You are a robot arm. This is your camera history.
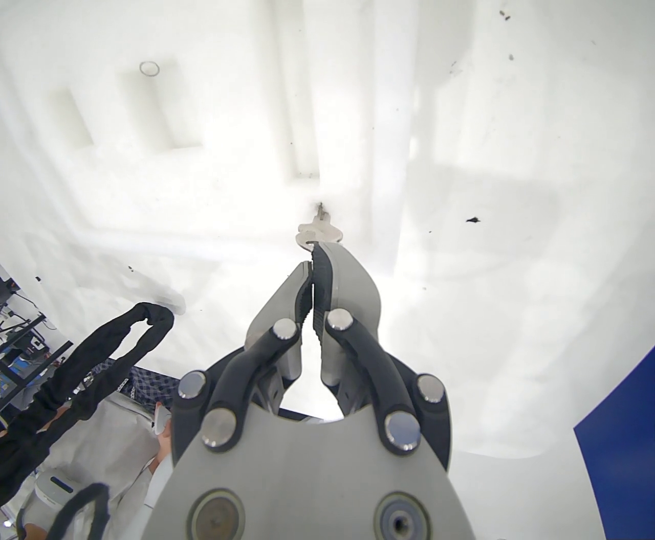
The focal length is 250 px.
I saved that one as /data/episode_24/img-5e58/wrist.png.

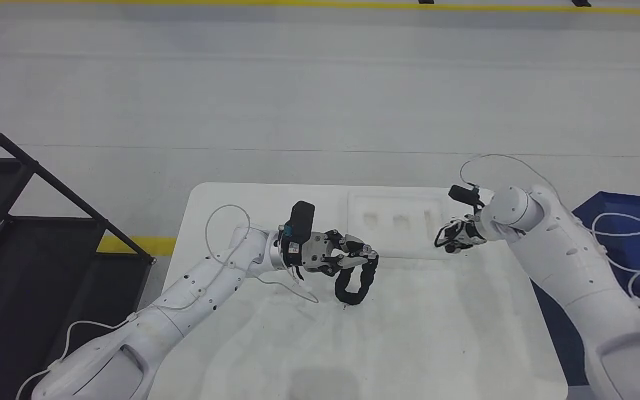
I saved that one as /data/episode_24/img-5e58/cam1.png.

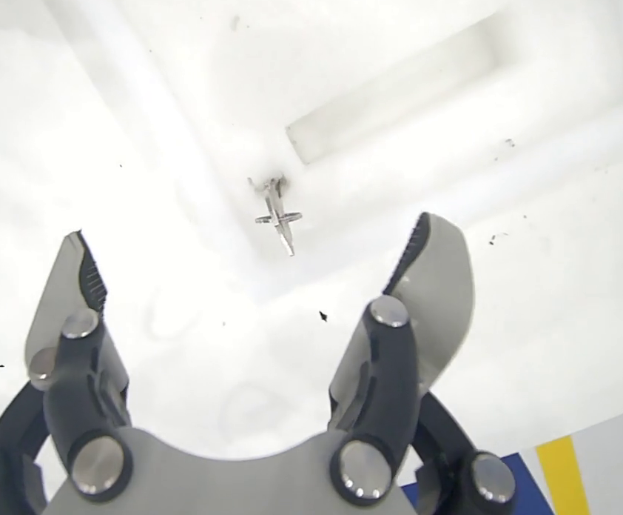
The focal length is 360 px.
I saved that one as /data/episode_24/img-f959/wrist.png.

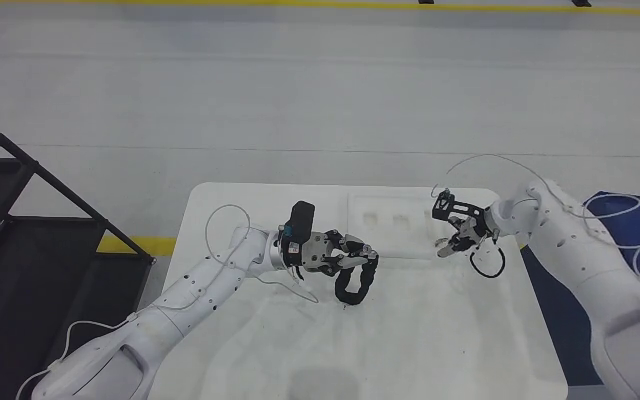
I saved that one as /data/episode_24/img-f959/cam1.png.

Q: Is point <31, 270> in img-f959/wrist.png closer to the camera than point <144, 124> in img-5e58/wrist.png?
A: no
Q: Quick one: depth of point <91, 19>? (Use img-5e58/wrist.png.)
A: 11.4 centimeters
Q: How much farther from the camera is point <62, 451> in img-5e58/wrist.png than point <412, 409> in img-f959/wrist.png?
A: 61.1 centimeters
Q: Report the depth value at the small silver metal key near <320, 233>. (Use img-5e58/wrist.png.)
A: 13.6 centimeters
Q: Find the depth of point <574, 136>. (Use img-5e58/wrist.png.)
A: 10.9 centimeters
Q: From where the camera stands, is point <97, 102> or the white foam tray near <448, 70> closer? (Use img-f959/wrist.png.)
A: the white foam tray near <448, 70>
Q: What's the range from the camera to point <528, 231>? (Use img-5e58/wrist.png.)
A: 14.2 centimeters
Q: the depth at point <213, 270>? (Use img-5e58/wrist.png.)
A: 25.8 centimeters
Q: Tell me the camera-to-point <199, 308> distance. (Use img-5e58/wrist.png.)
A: 30.9 centimeters
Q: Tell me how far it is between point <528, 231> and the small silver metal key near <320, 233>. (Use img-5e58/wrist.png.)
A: 12.9 centimeters
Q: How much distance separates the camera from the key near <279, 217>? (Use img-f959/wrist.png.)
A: 16.4 centimeters
